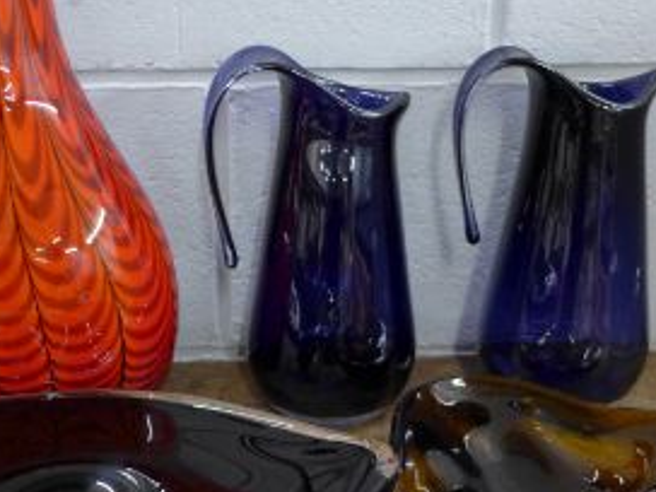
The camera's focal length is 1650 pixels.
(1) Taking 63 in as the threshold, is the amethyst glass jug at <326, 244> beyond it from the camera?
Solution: no
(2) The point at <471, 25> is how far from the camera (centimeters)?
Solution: 110.0 cm, roughly.
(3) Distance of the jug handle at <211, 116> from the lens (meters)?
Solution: Depth: 1.016 m.
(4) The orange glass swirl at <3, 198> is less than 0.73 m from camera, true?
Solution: no
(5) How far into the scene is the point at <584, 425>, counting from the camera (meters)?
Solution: It's about 1.043 m away.
